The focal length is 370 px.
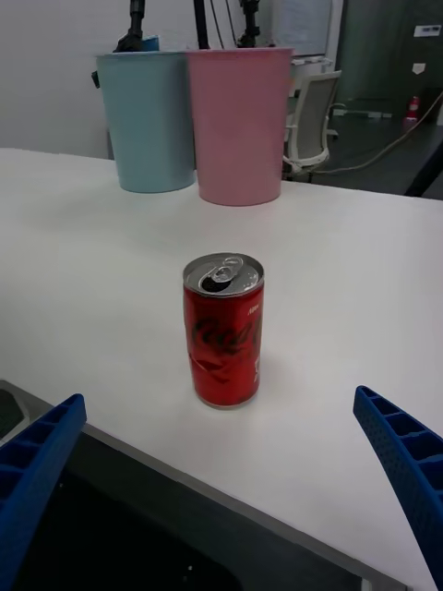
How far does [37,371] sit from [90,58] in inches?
81.81

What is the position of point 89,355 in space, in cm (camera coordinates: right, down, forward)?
(-11.5, 5.0, 32.2)

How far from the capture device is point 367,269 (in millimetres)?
430

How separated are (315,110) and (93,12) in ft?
4.592

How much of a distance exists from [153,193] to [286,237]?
0.975 ft

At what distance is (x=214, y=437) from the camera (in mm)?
250

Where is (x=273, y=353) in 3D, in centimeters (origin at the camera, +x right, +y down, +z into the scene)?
(4.8, 4.8, 31.8)

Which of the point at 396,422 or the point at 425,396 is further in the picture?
the point at 425,396

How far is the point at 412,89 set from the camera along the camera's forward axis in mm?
5672

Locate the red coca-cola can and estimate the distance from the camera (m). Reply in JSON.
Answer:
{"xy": [224, 331], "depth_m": 0.224}

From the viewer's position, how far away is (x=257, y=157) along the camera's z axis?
568mm

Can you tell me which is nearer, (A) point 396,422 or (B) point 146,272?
(A) point 396,422

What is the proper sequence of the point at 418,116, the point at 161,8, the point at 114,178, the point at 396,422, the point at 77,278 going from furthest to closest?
1. the point at 418,116
2. the point at 161,8
3. the point at 114,178
4. the point at 77,278
5. the point at 396,422

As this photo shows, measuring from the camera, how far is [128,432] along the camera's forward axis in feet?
0.835

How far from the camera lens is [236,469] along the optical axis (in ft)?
0.755

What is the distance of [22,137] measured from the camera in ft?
5.332

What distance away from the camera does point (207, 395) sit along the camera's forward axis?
0.264 meters

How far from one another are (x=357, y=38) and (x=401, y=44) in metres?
0.708
